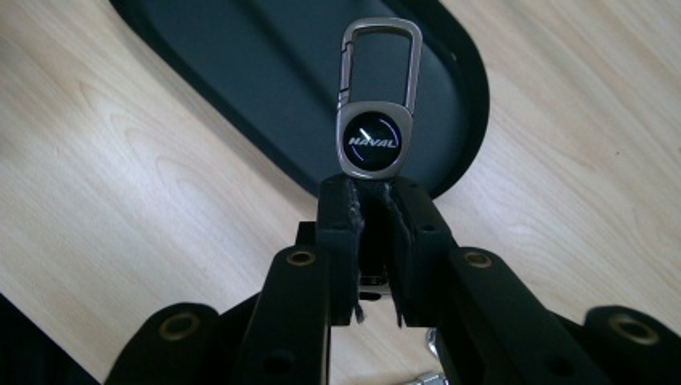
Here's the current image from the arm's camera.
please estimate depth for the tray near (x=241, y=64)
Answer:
Approximately 25.1 cm.
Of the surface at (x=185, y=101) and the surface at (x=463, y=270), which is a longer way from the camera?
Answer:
The surface at (x=185, y=101).
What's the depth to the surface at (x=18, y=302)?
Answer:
Approximately 23.8 cm.
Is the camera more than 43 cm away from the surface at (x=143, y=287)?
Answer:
No.
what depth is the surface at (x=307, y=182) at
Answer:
Approximately 25.3 cm.
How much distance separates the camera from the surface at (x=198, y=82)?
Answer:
Approximately 24.9 cm.
